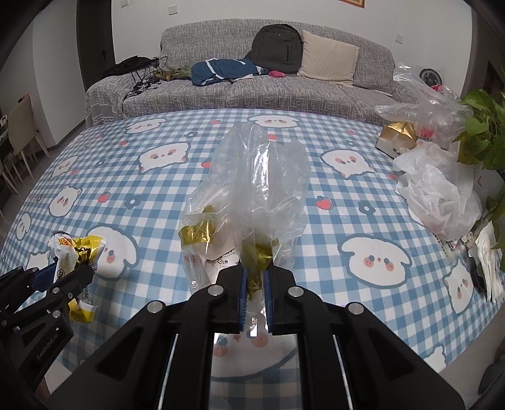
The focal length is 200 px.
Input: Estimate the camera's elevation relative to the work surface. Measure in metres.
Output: ~0.187 m.
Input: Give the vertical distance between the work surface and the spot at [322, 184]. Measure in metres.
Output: ~0.000 m.
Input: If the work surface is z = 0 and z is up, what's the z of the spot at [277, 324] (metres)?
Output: ~0.113 m.
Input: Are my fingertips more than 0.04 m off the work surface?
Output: Yes.
